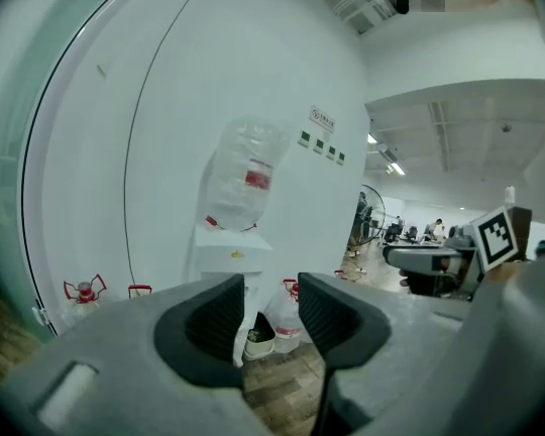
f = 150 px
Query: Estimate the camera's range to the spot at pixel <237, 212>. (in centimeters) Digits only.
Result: 57.0
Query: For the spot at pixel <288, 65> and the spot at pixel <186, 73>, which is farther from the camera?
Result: spot at pixel <288, 65>
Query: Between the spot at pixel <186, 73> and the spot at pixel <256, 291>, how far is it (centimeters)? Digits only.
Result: 108.5
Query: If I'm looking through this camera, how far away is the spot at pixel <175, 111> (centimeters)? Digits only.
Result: 52.7
